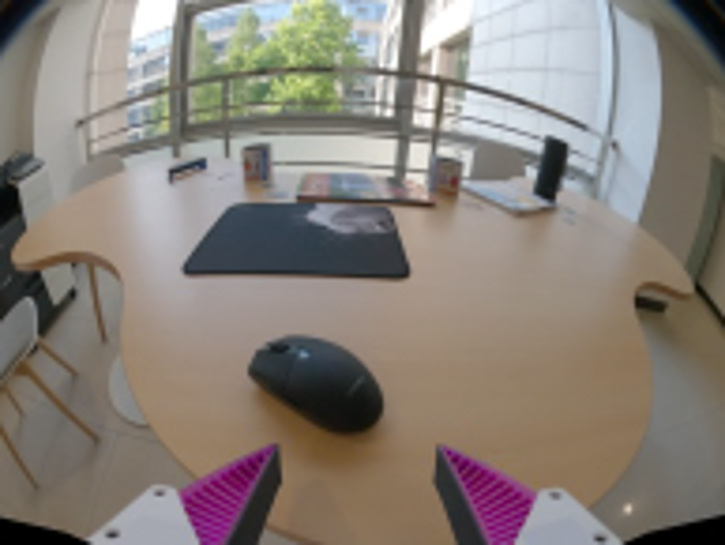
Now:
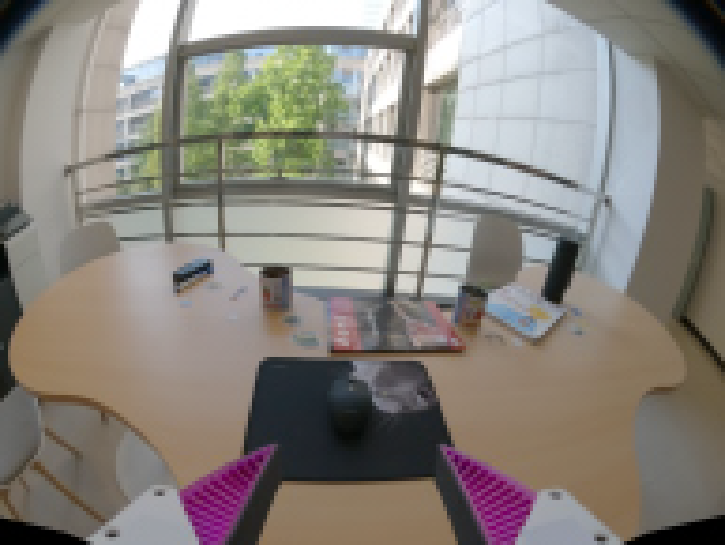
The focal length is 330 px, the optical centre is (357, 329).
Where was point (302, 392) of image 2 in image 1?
[260, 221]
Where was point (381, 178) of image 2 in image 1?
[385, 110]
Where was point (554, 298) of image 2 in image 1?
[546, 195]
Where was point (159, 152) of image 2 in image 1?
[168, 95]
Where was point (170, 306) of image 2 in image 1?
[165, 193]
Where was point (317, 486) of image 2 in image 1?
[249, 276]
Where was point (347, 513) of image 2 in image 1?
[271, 295]
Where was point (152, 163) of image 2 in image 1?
[161, 107]
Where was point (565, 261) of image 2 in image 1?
[554, 156]
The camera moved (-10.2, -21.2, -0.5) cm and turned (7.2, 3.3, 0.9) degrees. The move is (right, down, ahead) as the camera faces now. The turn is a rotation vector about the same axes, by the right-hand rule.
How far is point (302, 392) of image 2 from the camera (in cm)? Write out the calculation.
In image 1: (260, 221)
Lens distortion: too large to triangulate
Depth ≈ 51.5 cm
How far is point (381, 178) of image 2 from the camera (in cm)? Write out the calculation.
In image 1: (385, 110)
Lens distortion: too large to triangulate
Depth ≈ 185.5 cm
